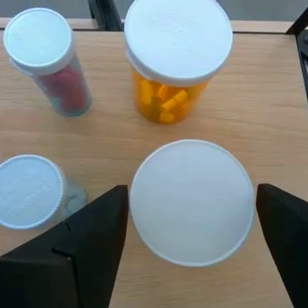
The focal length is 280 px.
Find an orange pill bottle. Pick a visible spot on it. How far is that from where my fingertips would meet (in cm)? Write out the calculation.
Where the fingertips would meet: at (200, 201), depth ~ 10.9 cm
Orange pill bottle: at (176, 63), depth ~ 11.1 cm
Forward = object depth - fingertip depth = 11.1 - 10.9 = 0.2 cm
Right of the fingertips ~ -0.9 cm
Down from the fingertips ~ -5.4 cm
Total distance = sqrt(forward**2 + right**2 + down**2) = sqrt(0.2**2 + (-0.9)**2 + (-5.4)**2) = 5.5 cm
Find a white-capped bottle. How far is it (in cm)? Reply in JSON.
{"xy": [192, 203], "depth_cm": 9.3}
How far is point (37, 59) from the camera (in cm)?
10.9
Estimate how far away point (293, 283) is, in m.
0.082
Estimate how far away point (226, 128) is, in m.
0.177
